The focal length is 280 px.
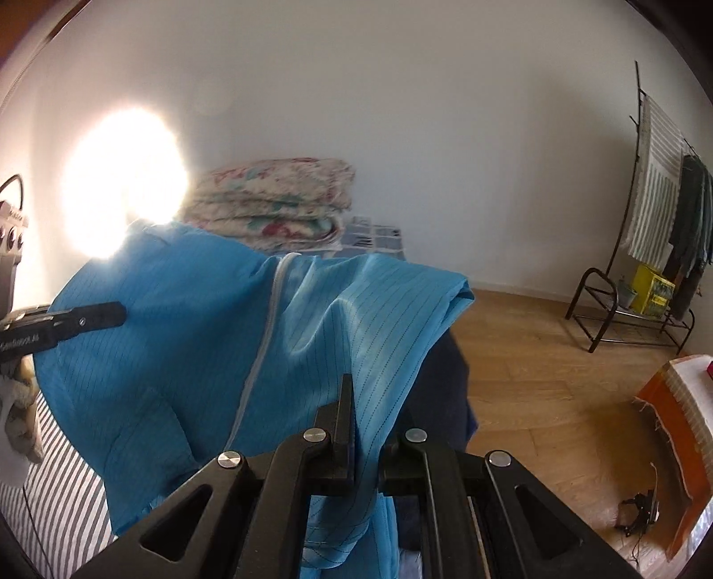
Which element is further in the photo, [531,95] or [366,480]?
[531,95]

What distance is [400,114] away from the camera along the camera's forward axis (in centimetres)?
107.4

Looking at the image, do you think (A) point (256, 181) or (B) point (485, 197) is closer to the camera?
(A) point (256, 181)

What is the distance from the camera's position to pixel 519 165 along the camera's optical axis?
1134 millimetres

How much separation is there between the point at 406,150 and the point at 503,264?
2.851 feet

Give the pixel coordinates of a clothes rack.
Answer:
(616,299)

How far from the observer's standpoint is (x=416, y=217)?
1383mm

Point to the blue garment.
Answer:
(179, 356)

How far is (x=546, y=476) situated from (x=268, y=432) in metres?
0.895

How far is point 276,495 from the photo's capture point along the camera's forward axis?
0.051m

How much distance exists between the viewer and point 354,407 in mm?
94

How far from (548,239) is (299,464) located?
5.774 feet

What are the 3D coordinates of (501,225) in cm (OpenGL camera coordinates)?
(77.6, 42.1, -135.2)

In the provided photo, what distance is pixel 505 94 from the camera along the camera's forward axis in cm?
91.8

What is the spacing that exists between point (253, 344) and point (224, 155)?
146.6 cm

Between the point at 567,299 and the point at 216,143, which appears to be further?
the point at 567,299

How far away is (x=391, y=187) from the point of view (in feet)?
4.272

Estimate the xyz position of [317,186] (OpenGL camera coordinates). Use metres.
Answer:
(-0.157, 0.409, -0.914)

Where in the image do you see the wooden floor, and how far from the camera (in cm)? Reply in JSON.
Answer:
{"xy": [535, 379], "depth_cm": 96.6}

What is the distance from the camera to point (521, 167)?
1136 millimetres
